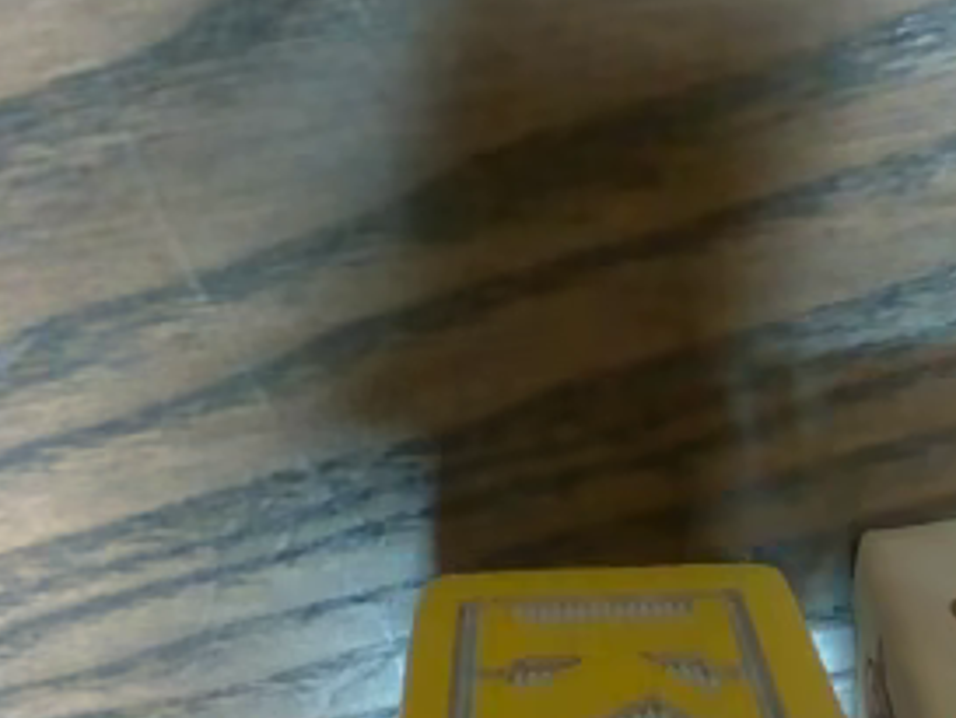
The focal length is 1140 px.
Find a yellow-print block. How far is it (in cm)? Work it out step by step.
Pixel: (621, 691)
Endpoints: (408, 698), (828, 686)
Size in pixels = sqrt((828 - 408)^2 + (698 - 686)^2) = 420 px
Real size ≈ 3.1 cm
Distance = focal length * real size / size in pixels = 1140 * 3.1 / 420 = 8.4 cm
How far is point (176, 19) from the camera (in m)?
0.089
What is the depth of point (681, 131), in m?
0.092
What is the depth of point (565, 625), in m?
0.091
